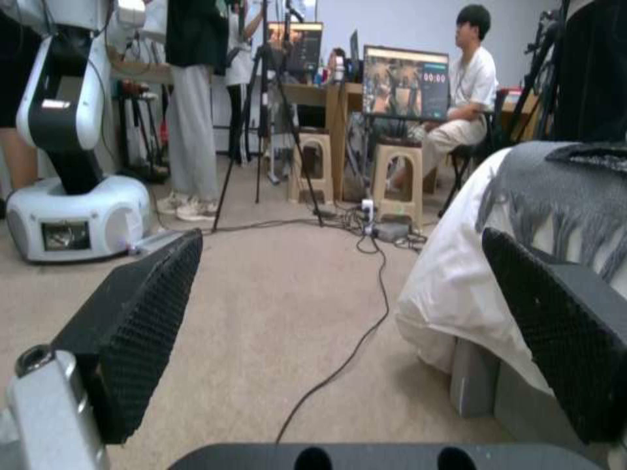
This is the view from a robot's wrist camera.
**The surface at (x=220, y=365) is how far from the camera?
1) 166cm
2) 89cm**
2) 89cm

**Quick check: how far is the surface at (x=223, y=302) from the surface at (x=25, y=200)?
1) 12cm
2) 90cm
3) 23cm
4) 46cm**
2) 90cm

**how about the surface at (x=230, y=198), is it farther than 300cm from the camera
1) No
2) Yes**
1) No

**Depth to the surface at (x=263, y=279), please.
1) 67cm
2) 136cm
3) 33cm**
2) 136cm

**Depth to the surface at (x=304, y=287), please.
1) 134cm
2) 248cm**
1) 134cm

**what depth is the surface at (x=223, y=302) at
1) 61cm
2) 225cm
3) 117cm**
3) 117cm

